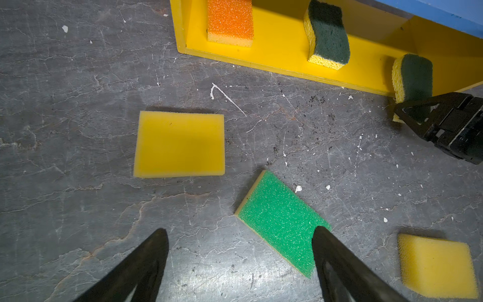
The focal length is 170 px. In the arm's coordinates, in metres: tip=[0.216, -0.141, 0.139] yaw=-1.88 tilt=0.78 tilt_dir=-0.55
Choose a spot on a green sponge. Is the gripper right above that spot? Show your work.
Green sponge: pixel (279, 219)
Spot straight below the gripper: (215, 217)
Error right in the image ≈ 0.079 m
Error up in the image ≈ -0.003 m
Image right, in the arm's axes = (cos(yaw), sin(yaw)) = (cos(-1.88), sin(-1.88)) = (-0.304, -0.953)
Image up, in the arm's axes = (-sin(yaw), cos(yaw)) = (0.953, -0.304)
Move = error right * image right + error up * image up = 0.079 * (-0.304, -0.953) + (-0.003) * (0.953, -0.304) = (-0.027, -0.074) m
New position = tip + move = (0.216, -0.141) + (-0.027, -0.074) = (0.189, -0.215) m
Distance to move = sqrt((-0.027)^2 + (-0.074)^2) = 0.079 m
Lined up (within 0.02 m)? 0.079 >= 0.02, so no
